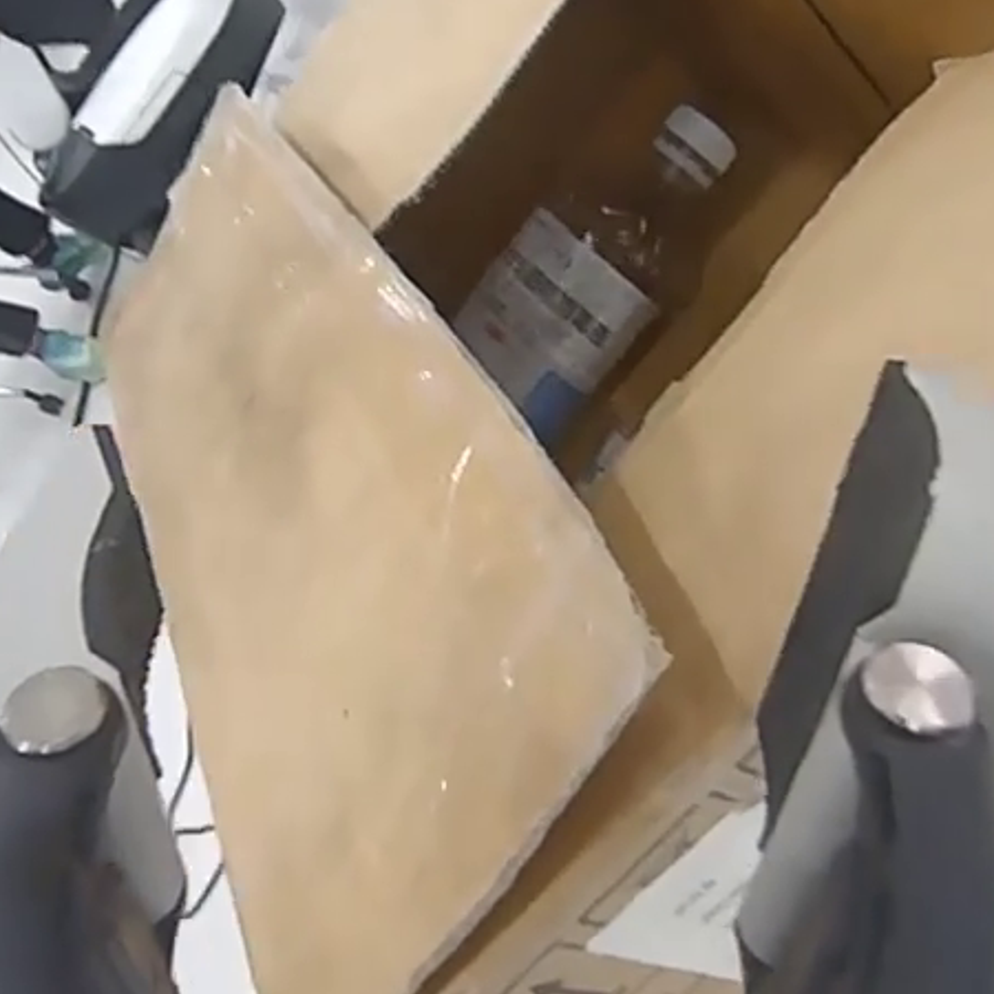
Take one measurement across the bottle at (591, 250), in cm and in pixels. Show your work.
Real size ≈ 5.8 cm
Endpoints: (543, 207), (663, 314)
Size in the image = √((663 - 543)² + (314 - 207)²) = 161 px
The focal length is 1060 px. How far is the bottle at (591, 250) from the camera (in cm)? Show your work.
Distance from the camera = focal length · real size / size in the image = 1060 · 5.8 / 161 = 38.2 cm
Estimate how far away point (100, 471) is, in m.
0.110
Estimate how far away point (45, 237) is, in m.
2.586
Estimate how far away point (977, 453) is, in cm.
9.1
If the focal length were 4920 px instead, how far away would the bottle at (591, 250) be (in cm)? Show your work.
Distance from the camera = focal length · real size / size in the image = 4920 · 5.8 / 161 = 177.2 cm
